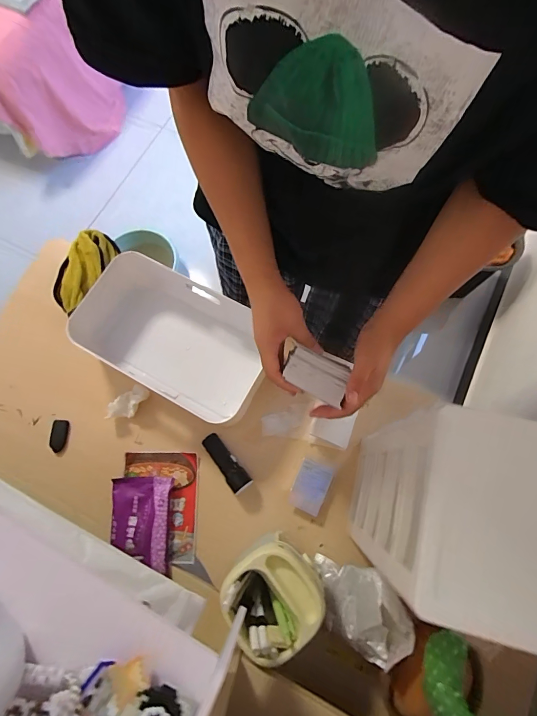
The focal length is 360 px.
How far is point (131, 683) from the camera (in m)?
0.242
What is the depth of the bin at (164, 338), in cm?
58.7
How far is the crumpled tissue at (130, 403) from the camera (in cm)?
57.6
